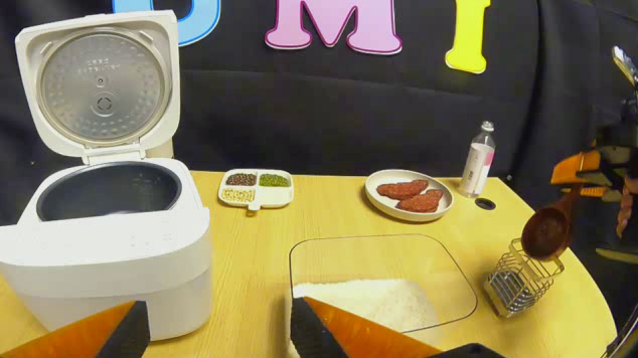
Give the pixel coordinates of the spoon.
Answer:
(546, 229)

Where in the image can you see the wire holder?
(519, 280)

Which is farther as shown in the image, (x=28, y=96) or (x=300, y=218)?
(x=300, y=218)

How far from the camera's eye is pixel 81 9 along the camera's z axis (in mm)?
531

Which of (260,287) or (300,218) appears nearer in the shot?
(260,287)

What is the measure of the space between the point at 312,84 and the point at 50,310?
71.8cm

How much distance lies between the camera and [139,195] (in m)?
0.440

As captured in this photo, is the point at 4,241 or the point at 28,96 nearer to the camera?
the point at 4,241

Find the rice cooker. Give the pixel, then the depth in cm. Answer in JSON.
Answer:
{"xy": [105, 244], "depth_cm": 21.0}

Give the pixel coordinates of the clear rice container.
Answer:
(380, 284)

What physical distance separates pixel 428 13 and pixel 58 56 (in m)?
0.806

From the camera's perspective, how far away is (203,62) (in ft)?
2.234

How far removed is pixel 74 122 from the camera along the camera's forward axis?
36.8 cm

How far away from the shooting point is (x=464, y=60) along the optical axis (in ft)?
2.493

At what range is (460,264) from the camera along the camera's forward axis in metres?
0.520

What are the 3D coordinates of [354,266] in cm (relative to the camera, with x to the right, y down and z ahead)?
(6.3, 15.4, 49.1)

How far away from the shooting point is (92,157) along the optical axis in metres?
0.406

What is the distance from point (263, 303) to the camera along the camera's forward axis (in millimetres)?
405

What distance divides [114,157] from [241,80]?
39.8cm

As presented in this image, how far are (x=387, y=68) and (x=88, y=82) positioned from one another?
658 mm

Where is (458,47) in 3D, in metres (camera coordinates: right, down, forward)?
(0.405, -0.370, 0.742)
